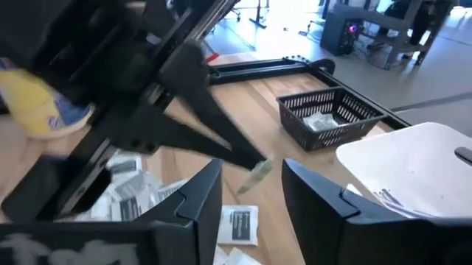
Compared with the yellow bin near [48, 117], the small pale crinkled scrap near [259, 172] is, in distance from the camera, closer.
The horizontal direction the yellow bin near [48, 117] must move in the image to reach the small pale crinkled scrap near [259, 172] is right.
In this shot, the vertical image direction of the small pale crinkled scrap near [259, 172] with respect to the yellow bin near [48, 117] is down.
